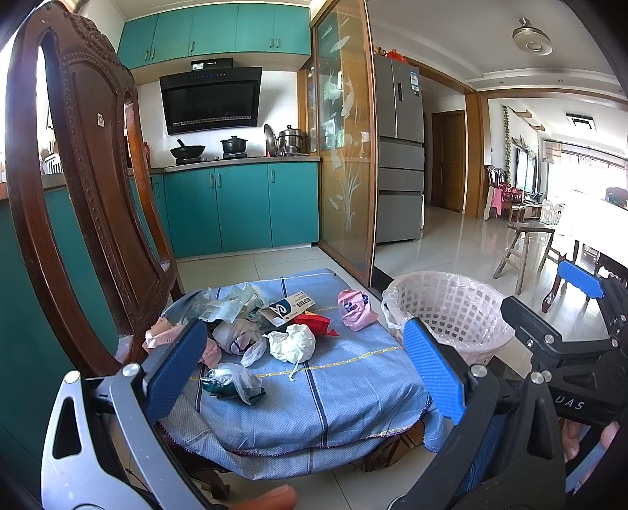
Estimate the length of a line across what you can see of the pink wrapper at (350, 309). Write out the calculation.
True size ≈ 5.7 cm
Opposite edges: (341, 315), (368, 300)
Apparent size = √((368 − 341)² + (315 − 300)²) = 31 px
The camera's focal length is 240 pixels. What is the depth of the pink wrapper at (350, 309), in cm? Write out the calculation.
Depth = focal length × true size ÷ apparent size = 240 × 5.7 ÷ 31 = 44.1 cm
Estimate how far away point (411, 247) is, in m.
2.163
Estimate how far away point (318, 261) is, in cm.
187.7
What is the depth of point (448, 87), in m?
2.936
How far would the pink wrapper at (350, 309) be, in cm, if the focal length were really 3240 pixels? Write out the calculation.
Depth = focal length × true size ÷ apparent size = 3240 × 5.7 ÷ 31 = 595.7 cm
